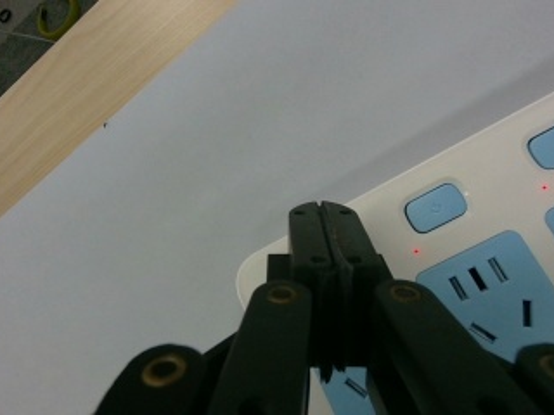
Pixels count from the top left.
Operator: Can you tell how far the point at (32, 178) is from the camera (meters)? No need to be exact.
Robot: 0.25 meters from the camera.
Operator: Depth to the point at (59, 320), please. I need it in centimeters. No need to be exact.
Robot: Around 20 centimeters.
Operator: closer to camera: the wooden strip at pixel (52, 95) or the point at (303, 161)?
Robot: The point at (303, 161) is nearer.
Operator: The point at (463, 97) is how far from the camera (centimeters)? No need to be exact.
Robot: Estimated at 15 centimeters.
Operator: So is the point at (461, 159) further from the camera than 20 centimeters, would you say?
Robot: No
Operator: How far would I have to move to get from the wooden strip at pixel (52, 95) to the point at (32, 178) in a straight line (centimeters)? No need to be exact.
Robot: 6 centimeters or so.
